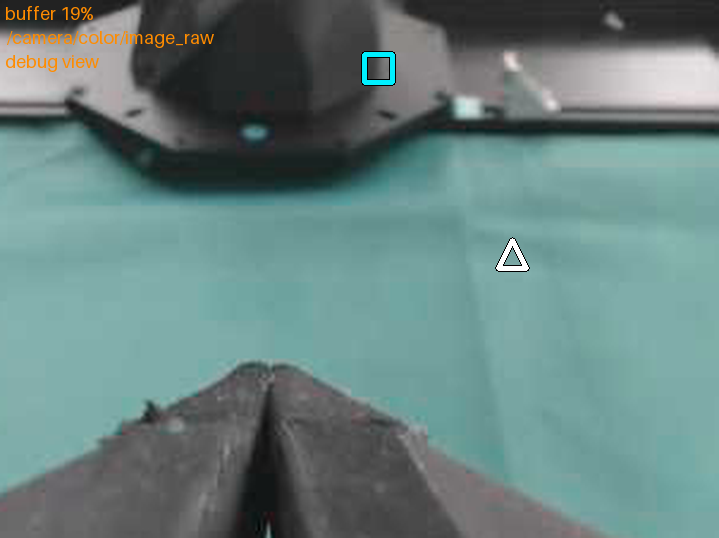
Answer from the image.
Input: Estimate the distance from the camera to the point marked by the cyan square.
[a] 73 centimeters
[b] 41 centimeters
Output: [a] 73 centimeters
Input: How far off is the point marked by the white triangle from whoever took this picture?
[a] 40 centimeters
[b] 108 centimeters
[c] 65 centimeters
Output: [c] 65 centimeters
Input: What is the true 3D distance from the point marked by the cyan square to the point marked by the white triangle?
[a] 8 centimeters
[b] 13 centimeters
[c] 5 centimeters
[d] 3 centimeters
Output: [b] 13 centimeters
